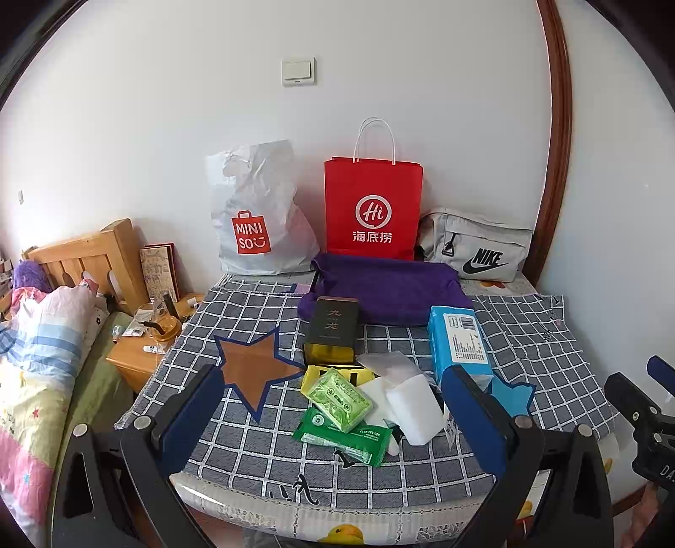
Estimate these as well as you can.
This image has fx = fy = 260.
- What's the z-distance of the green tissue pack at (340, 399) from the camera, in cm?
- 30.9cm
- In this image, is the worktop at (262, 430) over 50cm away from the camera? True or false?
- false
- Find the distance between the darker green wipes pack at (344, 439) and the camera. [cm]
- 29.8cm
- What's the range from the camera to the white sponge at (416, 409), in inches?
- 11.0in
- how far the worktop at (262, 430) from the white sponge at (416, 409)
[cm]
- 20.9cm
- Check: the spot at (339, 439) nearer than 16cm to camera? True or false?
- false
